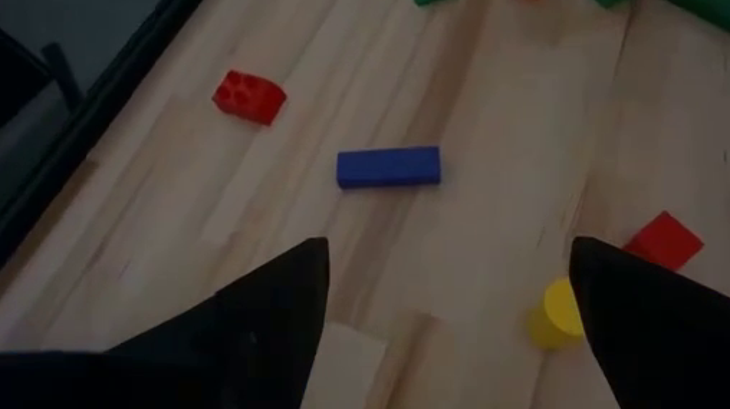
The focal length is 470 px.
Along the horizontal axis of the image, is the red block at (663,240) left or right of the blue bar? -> right
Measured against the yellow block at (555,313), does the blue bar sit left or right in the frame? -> left
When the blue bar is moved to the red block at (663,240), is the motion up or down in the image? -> down
